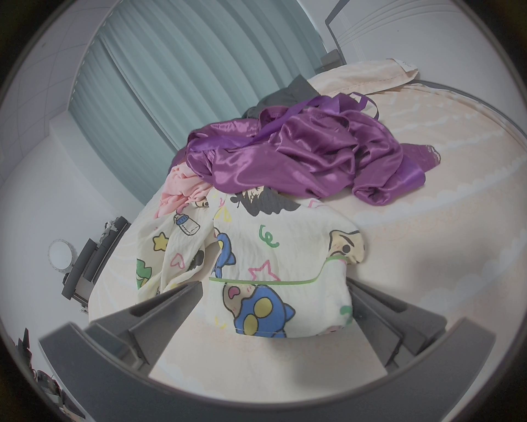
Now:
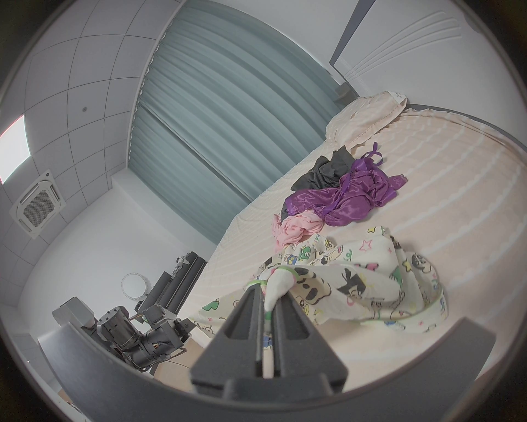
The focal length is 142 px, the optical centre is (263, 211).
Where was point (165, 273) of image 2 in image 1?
[90, 240]
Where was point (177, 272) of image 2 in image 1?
[103, 240]
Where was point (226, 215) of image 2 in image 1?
[161, 178]
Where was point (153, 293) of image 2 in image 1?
[77, 263]
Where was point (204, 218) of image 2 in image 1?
[138, 179]
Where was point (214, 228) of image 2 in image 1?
[148, 192]
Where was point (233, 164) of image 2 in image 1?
[176, 116]
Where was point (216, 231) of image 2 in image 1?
[151, 196]
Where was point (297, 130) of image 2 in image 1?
[260, 88]
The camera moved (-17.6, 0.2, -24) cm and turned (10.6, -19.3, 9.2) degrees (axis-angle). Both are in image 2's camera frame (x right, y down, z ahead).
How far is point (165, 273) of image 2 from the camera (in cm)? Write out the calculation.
Match in image 1: (90, 240)
Lens distortion: too large to triangulate
Estimated depth: about 207.9 cm
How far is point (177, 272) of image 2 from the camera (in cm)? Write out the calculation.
Match in image 1: (103, 240)
Lens distortion: too large to triangulate
Estimated depth: about 221.2 cm
